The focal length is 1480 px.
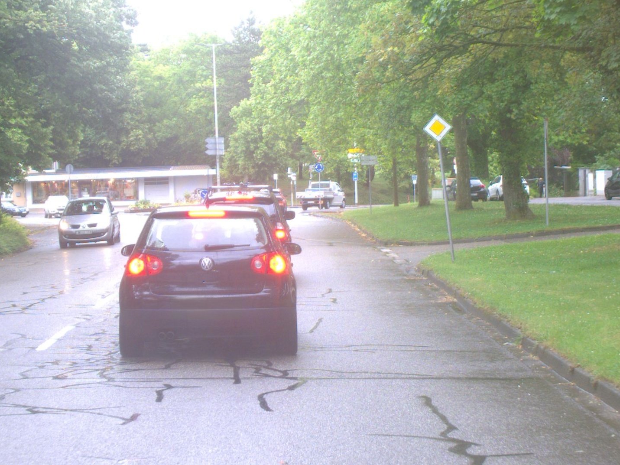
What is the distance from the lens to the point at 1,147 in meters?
46.5

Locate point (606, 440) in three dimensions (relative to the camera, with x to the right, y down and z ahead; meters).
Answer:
(1.89, 1.32, 9.50)

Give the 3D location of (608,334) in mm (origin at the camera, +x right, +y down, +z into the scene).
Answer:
(2832, 963, 14186)

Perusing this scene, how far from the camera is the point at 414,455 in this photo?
29.3 feet

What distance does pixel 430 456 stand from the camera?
29.3 ft

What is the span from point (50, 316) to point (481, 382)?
8.71 metres

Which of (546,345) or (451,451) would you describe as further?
(546,345)

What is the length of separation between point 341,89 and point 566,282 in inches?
1357

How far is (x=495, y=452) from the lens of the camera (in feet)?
29.7

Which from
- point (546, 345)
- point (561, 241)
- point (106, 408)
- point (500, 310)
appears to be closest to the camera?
point (106, 408)

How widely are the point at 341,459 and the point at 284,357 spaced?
218 inches

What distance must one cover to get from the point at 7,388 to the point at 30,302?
33.9 ft

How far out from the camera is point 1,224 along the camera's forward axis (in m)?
47.4

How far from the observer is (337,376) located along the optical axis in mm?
12701

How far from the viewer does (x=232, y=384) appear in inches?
490

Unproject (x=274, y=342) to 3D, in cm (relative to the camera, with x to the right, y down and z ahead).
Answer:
(-34, 104, 1409)

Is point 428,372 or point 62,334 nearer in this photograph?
point 428,372

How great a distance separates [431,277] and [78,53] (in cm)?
2340

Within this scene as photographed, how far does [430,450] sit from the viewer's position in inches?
357

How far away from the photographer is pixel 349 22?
55.3 m

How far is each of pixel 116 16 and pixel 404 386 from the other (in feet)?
118

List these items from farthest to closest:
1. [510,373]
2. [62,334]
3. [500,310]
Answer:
[500,310]
[62,334]
[510,373]

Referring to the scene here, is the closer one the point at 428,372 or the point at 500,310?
the point at 428,372
